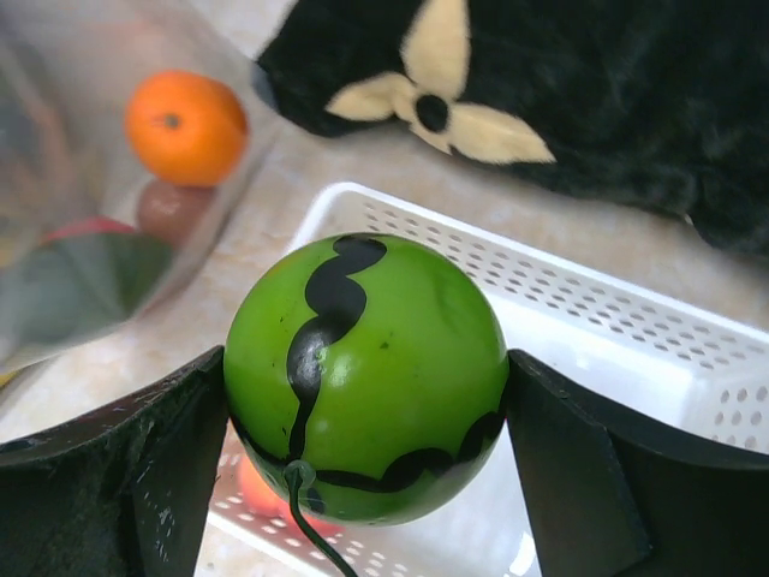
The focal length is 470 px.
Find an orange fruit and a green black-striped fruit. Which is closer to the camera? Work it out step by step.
Orange fruit: at (185, 119), depth ≈ 28.7 cm
Green black-striped fruit: at (367, 367), depth ≈ 10.4 cm
Depths: 10.4 < 28.7
Answer: green black-striped fruit
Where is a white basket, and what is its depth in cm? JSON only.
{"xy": [674, 361], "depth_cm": 31.8}
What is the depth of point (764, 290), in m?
0.336
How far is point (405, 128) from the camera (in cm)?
40.0
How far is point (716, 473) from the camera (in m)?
0.056
